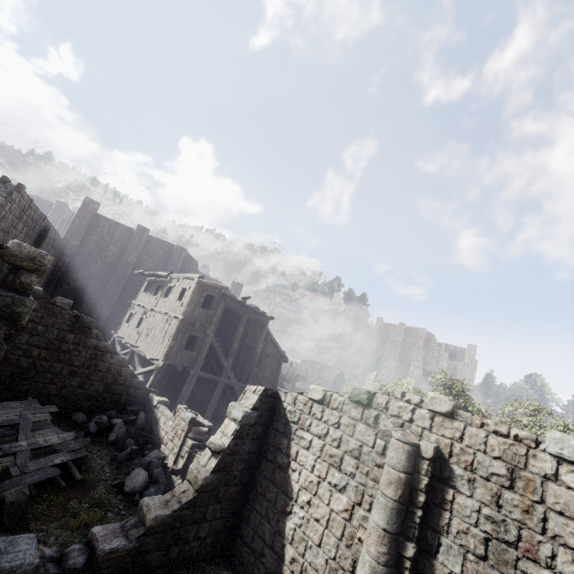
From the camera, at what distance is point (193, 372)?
18.2 metres

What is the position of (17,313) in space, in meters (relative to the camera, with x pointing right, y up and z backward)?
(-5.02, -0.49, -5.35)

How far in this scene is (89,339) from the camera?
46.0ft

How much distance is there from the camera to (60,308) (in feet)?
43.2

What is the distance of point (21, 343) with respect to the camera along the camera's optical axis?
12.3m

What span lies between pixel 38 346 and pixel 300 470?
12.4m

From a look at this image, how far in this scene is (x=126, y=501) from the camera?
32.9ft

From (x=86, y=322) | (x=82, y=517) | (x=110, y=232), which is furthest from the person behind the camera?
(x=110, y=232)

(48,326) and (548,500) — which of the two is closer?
(548,500)

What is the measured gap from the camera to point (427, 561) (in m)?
6.17

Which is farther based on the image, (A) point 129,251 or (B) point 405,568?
(A) point 129,251

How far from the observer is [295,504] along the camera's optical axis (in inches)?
332

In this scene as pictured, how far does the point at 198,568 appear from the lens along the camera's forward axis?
27.1 feet

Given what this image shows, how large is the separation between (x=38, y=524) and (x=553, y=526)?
39.5ft

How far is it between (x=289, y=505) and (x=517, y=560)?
5.47 m

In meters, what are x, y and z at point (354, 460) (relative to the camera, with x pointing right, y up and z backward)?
(1.87, -4.78, -7.91)

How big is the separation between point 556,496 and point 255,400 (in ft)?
24.6

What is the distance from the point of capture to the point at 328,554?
739 cm

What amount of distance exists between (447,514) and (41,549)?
896cm

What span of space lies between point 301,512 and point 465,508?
4.36 m

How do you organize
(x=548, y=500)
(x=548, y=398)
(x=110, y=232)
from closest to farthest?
1. (x=548, y=500)
2. (x=110, y=232)
3. (x=548, y=398)

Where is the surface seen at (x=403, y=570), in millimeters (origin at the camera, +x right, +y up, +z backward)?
(2480, -6062, -6129)
